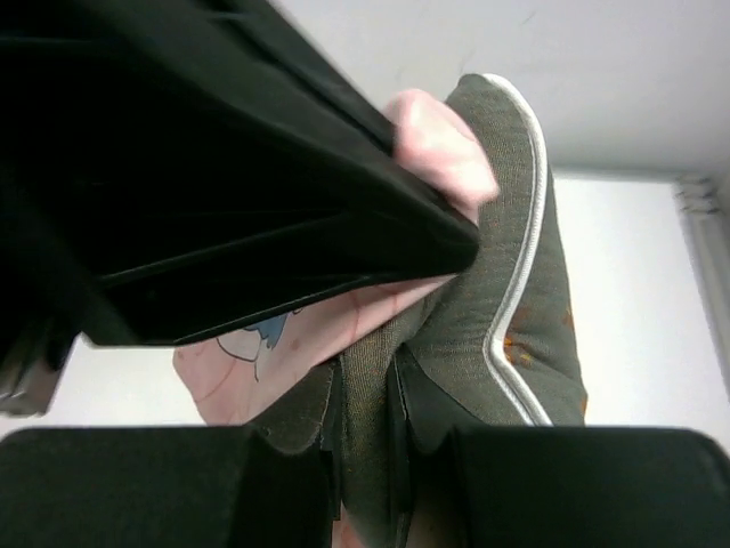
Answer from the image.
Is the pillowcase at (297, 331) nearer than 5 cm to the camera or not? Return a boolean.
False
From the camera, how far is the spot at pixel (650, 236)? (in cm) A rough figure will do. Digits only.
60
which is nearer, the spot at pixel (299, 433) or the spot at pixel (276, 295)
spot at pixel (299, 433)
Checking: how far is the spot at pixel (626, 280) from my camera right now? (in cm) A rough figure will do. Digits only.
57
From the camera, how far is the spot at pixel (54, 448)? (in cm) A rough figure will do. Digits only.
3
Estimate the distance that separates the spot at pixel (275, 23) and the pillowcase at (297, 331). (in cm) A rough figure will do. Digits only.
8
Tell me how far it is between the spot at pixel (650, 236) and the spot at pixel (626, 280). (in cm) A rough figure will do. Digits only.
9
Distance of the spot at pixel (275, 23) from the lens? (in cm) A rough figure will do. Digits only.
7
